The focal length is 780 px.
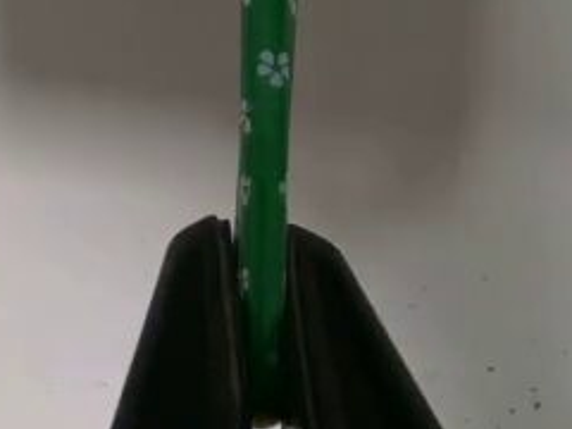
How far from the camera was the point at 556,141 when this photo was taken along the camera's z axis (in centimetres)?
16.6

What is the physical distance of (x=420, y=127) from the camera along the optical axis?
165mm

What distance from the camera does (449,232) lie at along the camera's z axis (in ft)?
0.562

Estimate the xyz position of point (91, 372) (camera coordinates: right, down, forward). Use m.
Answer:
(-0.047, 0.038, 0.181)

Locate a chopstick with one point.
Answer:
(265,58)

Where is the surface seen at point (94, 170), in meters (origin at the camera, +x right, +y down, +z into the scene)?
(-0.042, -0.010, 0.166)

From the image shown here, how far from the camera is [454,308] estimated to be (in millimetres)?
176

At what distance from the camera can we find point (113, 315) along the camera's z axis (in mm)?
177

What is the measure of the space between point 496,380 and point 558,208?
41 mm

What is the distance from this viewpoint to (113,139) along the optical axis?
16.4 centimetres

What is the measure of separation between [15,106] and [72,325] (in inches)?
2.07

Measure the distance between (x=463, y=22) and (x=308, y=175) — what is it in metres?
0.042

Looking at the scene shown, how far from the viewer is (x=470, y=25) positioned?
15.9 centimetres

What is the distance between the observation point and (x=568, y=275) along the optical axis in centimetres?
17.4

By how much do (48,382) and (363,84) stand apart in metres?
0.101
